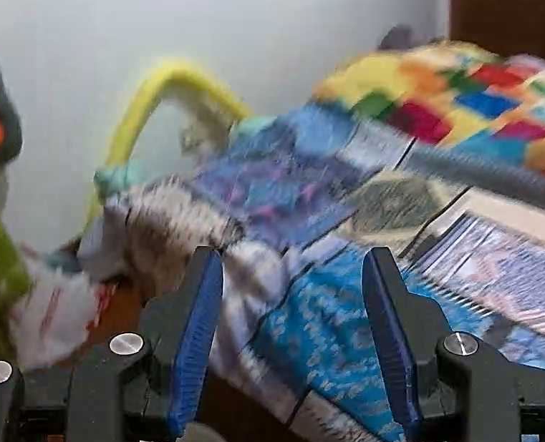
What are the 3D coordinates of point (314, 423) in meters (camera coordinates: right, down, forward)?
(0.052, 0.272, 0.543)

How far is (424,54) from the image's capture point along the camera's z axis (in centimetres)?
120.8

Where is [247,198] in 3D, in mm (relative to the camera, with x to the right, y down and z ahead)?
(-41, -37, 726)

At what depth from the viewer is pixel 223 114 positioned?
1643mm

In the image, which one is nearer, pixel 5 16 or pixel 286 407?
pixel 286 407

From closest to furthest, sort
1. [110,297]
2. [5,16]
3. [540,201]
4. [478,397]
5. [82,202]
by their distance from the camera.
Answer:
[478,397]
[540,201]
[5,16]
[110,297]
[82,202]

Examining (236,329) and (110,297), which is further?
(110,297)

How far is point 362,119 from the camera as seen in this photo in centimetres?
102.0

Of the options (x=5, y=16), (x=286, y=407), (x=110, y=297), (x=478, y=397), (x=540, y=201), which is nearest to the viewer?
(x=478, y=397)

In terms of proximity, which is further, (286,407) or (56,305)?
(56,305)

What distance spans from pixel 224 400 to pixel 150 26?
1121 mm

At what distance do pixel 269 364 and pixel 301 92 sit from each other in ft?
5.22

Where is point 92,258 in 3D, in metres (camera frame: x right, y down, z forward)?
(-0.345, 0.081, 0.806)

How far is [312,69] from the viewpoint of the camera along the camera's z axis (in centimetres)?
198.0

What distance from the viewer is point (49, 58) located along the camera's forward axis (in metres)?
1.08

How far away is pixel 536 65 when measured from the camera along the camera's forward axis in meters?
1.24

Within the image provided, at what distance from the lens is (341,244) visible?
0.66 meters

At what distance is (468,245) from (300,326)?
0.27 m

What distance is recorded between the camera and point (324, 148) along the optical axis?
1.00m

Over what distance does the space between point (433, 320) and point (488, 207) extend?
0.67 meters

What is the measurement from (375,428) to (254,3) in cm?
155.1

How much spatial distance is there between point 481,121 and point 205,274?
97.2 cm

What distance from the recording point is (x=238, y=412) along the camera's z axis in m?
0.94
